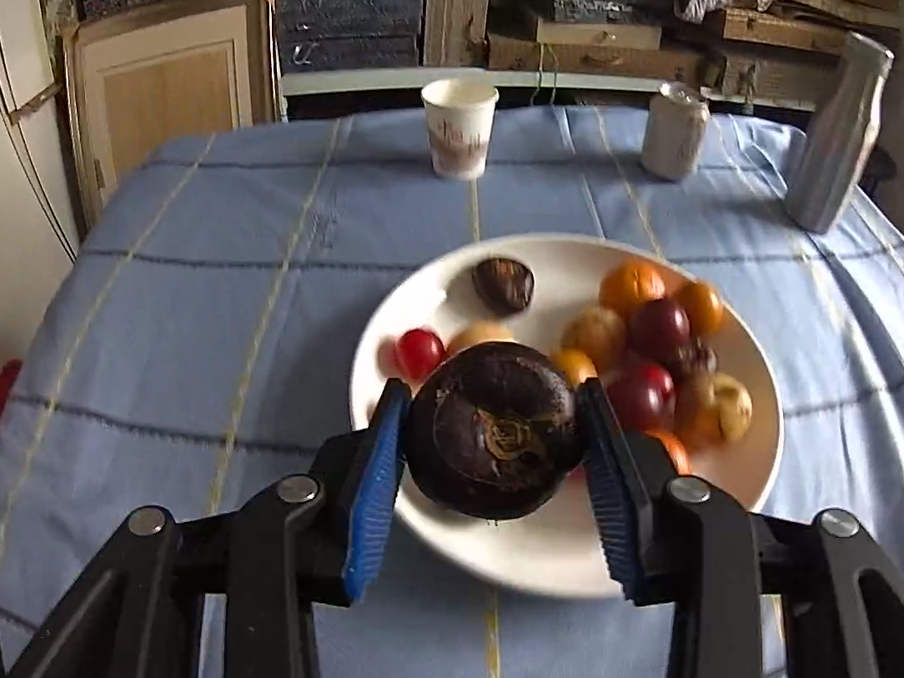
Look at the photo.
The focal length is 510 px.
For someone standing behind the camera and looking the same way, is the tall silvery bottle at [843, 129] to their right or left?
Right.
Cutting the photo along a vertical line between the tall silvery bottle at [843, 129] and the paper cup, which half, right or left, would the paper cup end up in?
Left.
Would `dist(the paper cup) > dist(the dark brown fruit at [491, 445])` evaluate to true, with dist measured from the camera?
Yes.
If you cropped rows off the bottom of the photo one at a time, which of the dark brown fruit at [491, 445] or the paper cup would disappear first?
The dark brown fruit.
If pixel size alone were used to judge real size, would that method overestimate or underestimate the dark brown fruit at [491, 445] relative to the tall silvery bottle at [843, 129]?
Overestimate.
